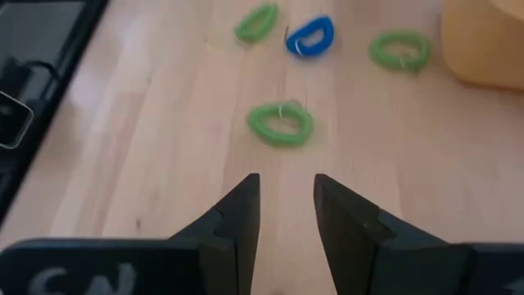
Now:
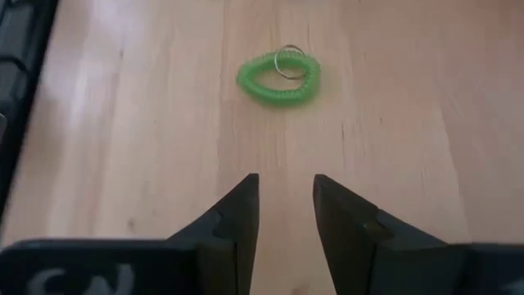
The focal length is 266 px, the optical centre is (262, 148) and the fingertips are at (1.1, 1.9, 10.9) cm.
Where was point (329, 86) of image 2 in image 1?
[318, 135]
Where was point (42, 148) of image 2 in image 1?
[60, 149]
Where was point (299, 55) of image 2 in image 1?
[298, 108]
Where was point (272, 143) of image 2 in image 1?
[269, 174]
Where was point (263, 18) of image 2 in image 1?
[273, 74]
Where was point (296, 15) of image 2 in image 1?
[299, 77]
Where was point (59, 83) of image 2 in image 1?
[85, 94]
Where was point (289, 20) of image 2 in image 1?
[293, 80]
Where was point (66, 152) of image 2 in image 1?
[84, 155]
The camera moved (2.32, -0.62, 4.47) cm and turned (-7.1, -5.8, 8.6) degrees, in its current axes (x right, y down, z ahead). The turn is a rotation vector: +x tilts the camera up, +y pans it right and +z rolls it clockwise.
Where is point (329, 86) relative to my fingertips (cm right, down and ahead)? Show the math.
Match in image 1: (318, 135)
Lens distortion: small
Without the rotation = (318, 135) rotated by (7.1, 5.8, -8.6) degrees = (343, 90)
Disparity in x = 343 - 329 = 14 px
Pixels from centre = 343 - 262 = 81 px
Depth = (focal length × move right - pixels from centre × move ahead) / disparity = (266 × 2.32 - 81 × 4.47) / 14 = (617.12 - 362.07) / 14 = 255.05 / 14 = 18.2 cm
Right of the camera = (x - centre x) × depth / focal length = (329 - 262) × 18.2 / 266 = 4.6 cm
Down from the camera = (y - centre y) × depth / focal length = (86 - 148) × 18.2 / 266 = -4.2 cm
Offset = (right, down, depth) - fingertips = (4.6, -4.2, 18.2) - (1.1, 1.9, 10.9) = (3.5, -6.1, 7.3) cm
Between the fingers? no
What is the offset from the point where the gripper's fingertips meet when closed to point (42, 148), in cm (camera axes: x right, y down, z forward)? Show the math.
Match in image 1: (60, 149)
Lens distortion: small
Without the rotation = (60, 149) rotated by (7.1, 5.8, -8.6) degrees = (99, 143)
Disparity in x = 99 - 42 = 57 px
Pixels from centre = 99 - 262 = -163 px
Depth = (focal length × move right - pixels from centre × move ahead) / disparity = (266 × 2.32 - (-163) × 4.47) / 57 = (617.12 - (-728.61)) / 57 = 1345.73 / 57 = 23.6 cm
Right of the camera ≈ -19.8 cm
Down from the camera ≈ 0.0 cm
Offset = (right, down, depth) - fingertips = (-19.8, 0.0, 23.6) - (1.1, 1.9, 10.9) = (-20.9, -1.9, 12.7) cm
Between the fingers? no
